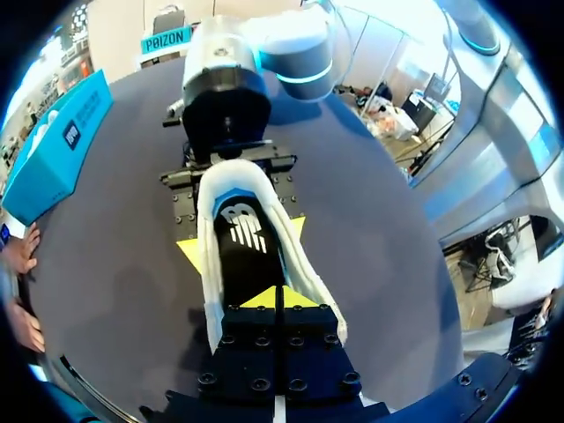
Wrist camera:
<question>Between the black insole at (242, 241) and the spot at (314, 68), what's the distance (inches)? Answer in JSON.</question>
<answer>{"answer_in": 10.0}</answer>
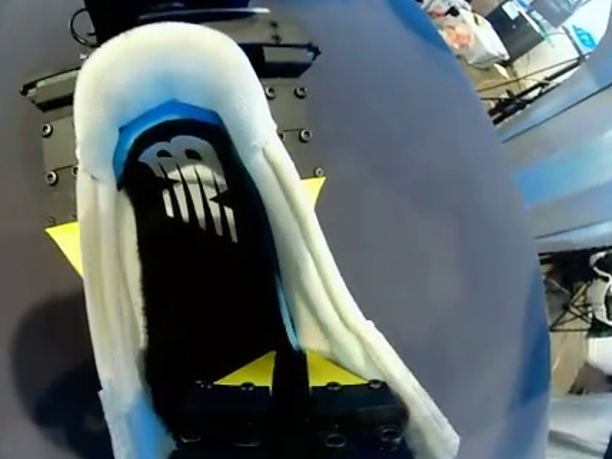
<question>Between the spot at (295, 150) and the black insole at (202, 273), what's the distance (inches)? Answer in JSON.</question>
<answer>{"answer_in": 2.5}</answer>
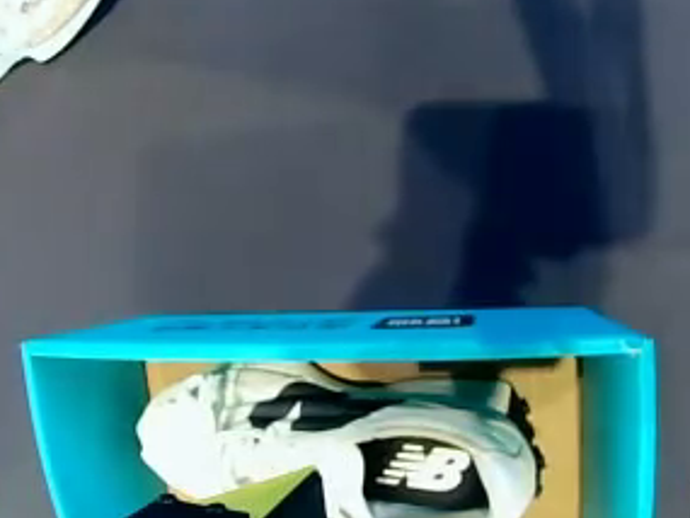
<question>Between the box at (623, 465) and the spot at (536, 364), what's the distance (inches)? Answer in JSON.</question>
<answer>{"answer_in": 4.7}</answer>
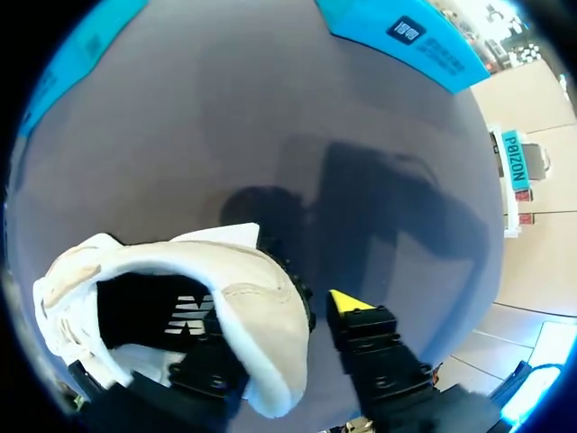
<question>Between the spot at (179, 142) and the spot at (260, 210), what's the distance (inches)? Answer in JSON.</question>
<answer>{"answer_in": 3.9}</answer>
